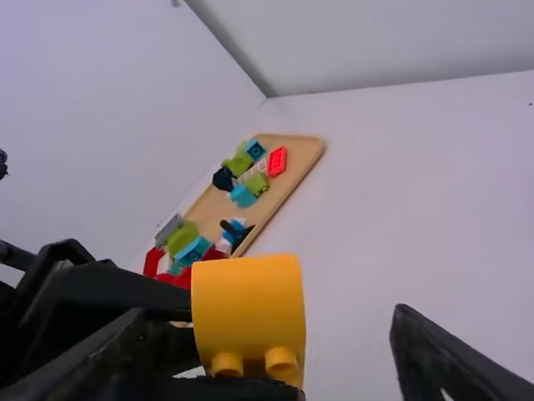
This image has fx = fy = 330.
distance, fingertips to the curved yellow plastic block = 0.4 inches
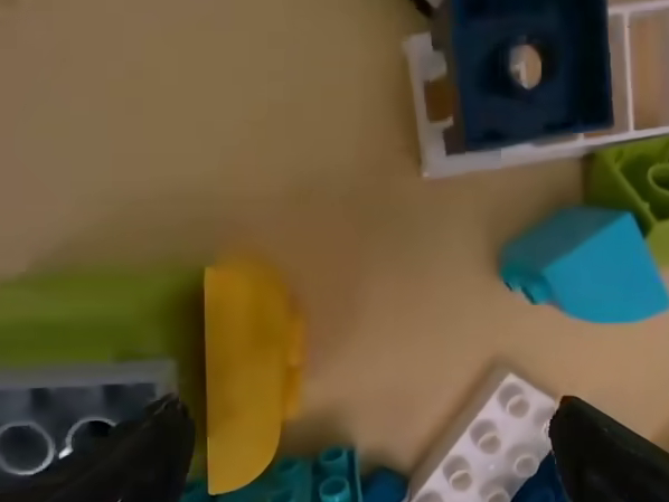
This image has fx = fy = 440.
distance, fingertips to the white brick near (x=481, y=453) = 3.0 inches
